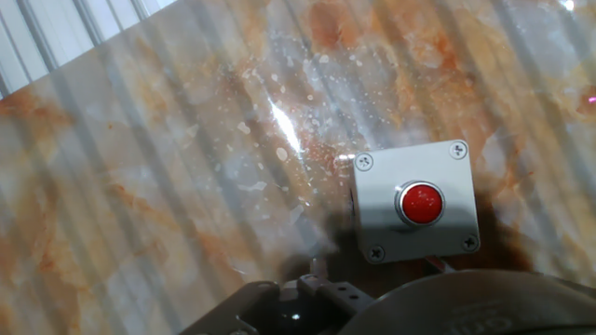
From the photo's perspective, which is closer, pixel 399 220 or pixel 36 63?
pixel 399 220

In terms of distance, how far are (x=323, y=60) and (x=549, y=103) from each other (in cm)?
19.2

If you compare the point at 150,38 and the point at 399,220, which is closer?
the point at 399,220

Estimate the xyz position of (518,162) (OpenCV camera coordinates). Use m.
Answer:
(0.179, -0.006, 0.353)

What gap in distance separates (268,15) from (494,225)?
260 millimetres

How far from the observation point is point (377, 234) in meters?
0.272

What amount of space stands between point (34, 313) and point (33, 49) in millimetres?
226

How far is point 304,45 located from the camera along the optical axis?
14.03 inches

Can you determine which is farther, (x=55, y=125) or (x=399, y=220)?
(x=55, y=125)

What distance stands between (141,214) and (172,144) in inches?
2.57

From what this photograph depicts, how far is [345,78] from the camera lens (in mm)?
356

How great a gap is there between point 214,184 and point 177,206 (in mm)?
37

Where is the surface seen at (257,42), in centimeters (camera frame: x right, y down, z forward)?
(-3.9, -10.8, 35.7)

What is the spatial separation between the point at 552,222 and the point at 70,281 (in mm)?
410

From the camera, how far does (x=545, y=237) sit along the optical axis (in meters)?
0.353

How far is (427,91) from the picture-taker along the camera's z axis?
1.162 feet

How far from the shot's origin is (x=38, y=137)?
360 millimetres

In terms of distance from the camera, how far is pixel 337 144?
1.168ft

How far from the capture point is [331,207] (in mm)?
357

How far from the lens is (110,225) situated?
1.181ft

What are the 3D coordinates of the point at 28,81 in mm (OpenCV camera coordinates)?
(-236, -75, 361)
